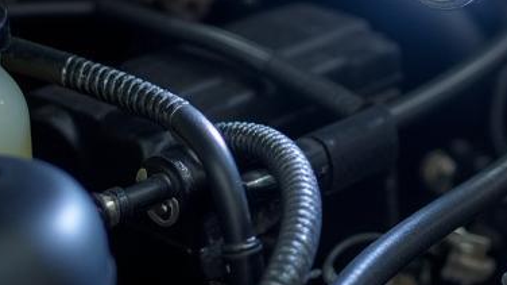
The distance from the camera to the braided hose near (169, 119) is 0.77 meters.
